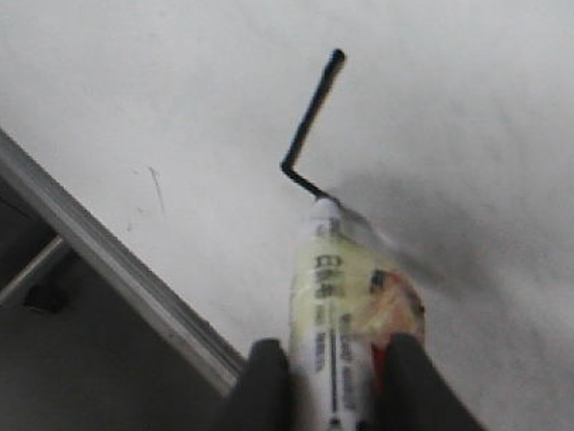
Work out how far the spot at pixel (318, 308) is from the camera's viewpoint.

I'd say 12.1 cm.

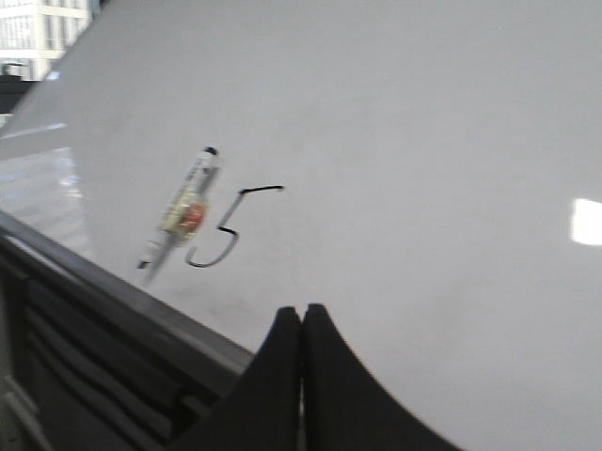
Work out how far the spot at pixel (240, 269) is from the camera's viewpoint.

I'd say 39.1 cm.

